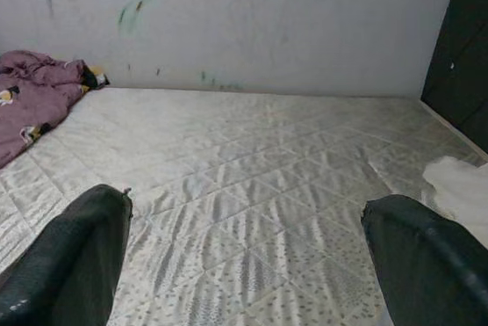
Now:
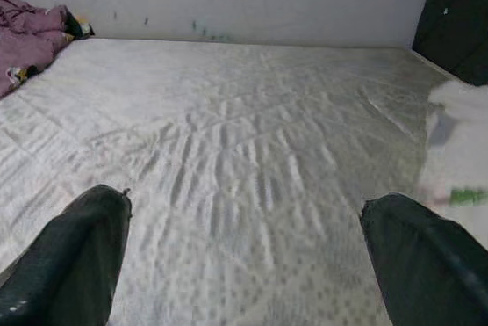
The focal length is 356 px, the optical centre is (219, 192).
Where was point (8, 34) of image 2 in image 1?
[28, 88]
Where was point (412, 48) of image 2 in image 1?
[421, 98]
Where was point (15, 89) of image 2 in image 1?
[28, 148]
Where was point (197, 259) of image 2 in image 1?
out of view
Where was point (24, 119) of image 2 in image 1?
[31, 183]
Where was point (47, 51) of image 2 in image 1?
[62, 106]
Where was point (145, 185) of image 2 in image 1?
[132, 267]
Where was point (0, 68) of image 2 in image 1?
[16, 127]
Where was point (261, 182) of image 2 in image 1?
[245, 265]
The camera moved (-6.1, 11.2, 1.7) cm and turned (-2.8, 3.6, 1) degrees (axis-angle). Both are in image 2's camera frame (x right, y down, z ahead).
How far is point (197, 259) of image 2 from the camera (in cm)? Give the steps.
Same point in image 1: out of view, so can't triangulate
Estimated depth ≈ 45.4 cm
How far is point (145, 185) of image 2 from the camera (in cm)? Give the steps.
Same point in image 1: (132, 267)
Lens distortion: small
Corrected for the turn = (132, 267) rotated by (2.8, -3.6, -1) degrees = (110, 252)
Disparity in y = 252 − 185 = 67 px
Pixels from centre = 252 − 192 = 60 px
Depth = (focal length × move down − pixels from centre × move ahead) / disparity = (356 × 11.2 − 60 × 1.7) / 67 = (3987.2 − 102) / 67 = 3885.2 / 67 = 58.0 cm
